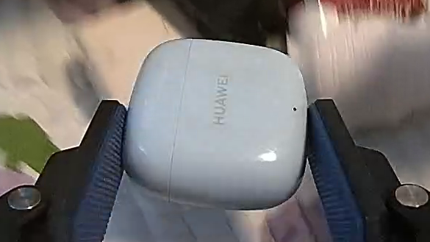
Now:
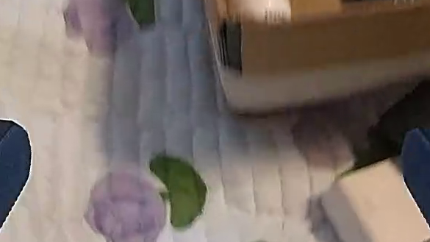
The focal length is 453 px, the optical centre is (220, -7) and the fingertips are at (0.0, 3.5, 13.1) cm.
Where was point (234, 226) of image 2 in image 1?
out of view
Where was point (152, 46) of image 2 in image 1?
out of view
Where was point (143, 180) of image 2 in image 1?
out of view
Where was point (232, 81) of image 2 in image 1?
out of view
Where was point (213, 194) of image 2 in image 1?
out of view
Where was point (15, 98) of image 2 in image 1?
out of view
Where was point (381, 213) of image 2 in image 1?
[124, 65]
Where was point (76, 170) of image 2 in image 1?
out of view
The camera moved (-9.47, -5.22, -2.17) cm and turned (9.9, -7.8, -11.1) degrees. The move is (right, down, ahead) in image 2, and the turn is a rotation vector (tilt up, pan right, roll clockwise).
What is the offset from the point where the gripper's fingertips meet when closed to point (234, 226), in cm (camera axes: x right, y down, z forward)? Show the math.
Same point in image 1: out of view, so can't triangulate
Depth by eye: about 19.1 cm
Right of the camera: about 0.7 cm
Down from the camera: about 10.9 cm
From the fingertips = (right, down, depth) - fingertips = (0.7, 10.9, 19.1) - (0.0, 3.5, 13.1) = (0.7, 7.4, 6.0) cm
Between the fingers? no
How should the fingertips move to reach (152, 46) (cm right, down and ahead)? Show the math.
Same point in image 1: out of view, so can't triangulate
Depth by eye: about 25.1 cm
Right of the camera = (x - centre x) * depth / focal length = (152 - 220) * 25.1 / 453 = -3.8 cm
Down from the camera = (y - centre y) * depth / focal length = (46 - (-7)) * 25.1 / 453 = 2.9 cm
From the fingertips = (right, down, depth) - fingertips = (-3.8, 2.9, 25.1) - (0.0, 3.5, 13.1) = (-3.8, -0.6, 12.0) cm
Between the fingers? no
